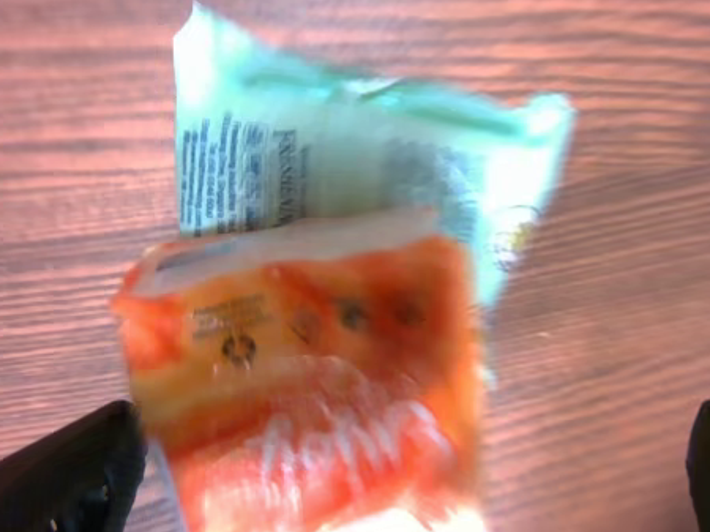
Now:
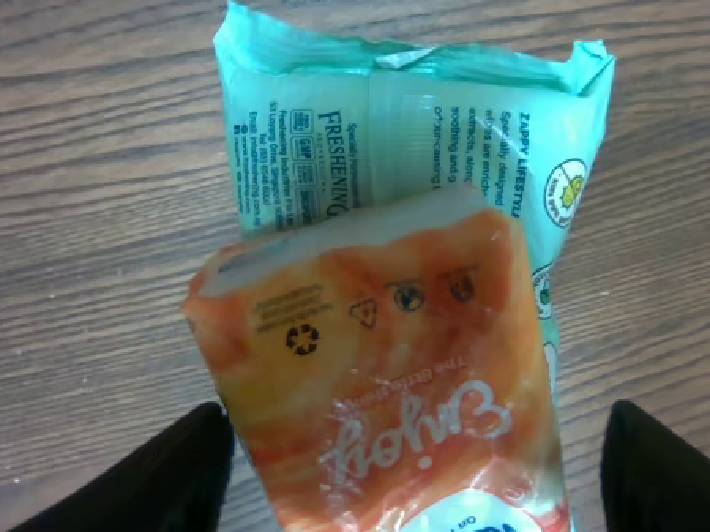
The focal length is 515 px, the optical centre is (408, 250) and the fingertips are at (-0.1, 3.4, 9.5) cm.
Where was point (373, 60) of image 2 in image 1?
[335, 84]
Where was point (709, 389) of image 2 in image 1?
[634, 435]
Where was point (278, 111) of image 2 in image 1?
[232, 122]
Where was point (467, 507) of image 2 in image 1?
out of view
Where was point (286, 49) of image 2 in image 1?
[248, 62]
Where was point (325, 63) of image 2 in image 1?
[287, 81]
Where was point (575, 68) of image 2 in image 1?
[533, 117]
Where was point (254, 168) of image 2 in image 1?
[201, 178]
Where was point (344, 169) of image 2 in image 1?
[293, 190]
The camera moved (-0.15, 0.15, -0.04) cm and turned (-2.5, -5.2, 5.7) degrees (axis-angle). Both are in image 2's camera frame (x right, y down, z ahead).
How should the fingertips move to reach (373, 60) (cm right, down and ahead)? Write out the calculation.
Match in image 1: (335, 84)
Lens distortion: small
With the camera's turn undone = (335, 84) rotated by (2.5, 5.2, -5.7) degrees = (364, 67)
Disparity in x = 364 − 373 = -9 px, too small to triangulate
Depth by eye ≈ 9.3 cm
Right of the camera = (x − centre x) × depth ÷ focal length = (373 − 408) × 9.3 ÷ 515 = -0.6 cm
Down from the camera = (y − centre y) × depth ÷ focal length = (60 − 250) × 9.3 ÷ 515 = -3.4 cm
Offset = (right, down, depth) − fingertips = (-0.6, -3.4, 9.3) − (-0.1, 3.4, 9.5) = (-0.5, -6.8, -0.2) cm
If I closed now, would that point be between the fingertips? no
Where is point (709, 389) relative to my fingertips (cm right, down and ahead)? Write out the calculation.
Match in image 1: (634, 435)
Lens distortion: small
With the camera's turn undone = (634, 435) rotated by (2.5, 5.2, -5.7) degrees = (706, 392)
Disparity in x = 706 − 709 = -3 px, too small to triangulate
Depth by eye ≈ 24.6 cm
Right of the camera = (x − centre x) × depth ÷ focal length = (709 − 408) × 24.6 ÷ 515 = 14.4 cm
Down from the camera = (y − centre y) × depth ÷ focal length = (389 − 250) × 24.6 ÷ 515 = 6.6 cm
Offset = (right, down, depth) − fingertips = (14.4, 6.6, 24.6) − (-0.1, 3.4, 9.5) = (14.5, 3.2, 15.1) cm
If I closed now, would that point be between the fingertips? no
